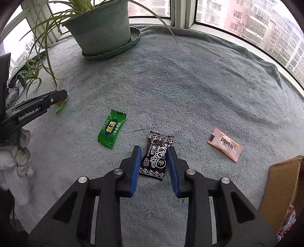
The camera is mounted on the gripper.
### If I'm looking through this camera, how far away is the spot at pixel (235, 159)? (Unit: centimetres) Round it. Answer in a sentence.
From the lens, the spot at pixel (235, 159) is about 11 cm away.

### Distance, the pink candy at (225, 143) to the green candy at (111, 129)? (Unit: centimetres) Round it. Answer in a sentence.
As the crow flies, the pink candy at (225, 143) to the green candy at (111, 129) is 14 cm.

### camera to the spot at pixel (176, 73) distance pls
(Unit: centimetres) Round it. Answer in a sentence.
Seen from the camera, the spot at pixel (176, 73) lies at a depth of 17 cm.

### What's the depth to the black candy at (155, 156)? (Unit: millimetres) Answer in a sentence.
The camera sees the black candy at (155, 156) at a depth of 120 mm.

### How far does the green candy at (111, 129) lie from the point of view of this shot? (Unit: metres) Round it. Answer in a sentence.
The range from the camera to the green candy at (111, 129) is 0.14 m.

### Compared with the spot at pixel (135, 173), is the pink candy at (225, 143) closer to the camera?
Nope

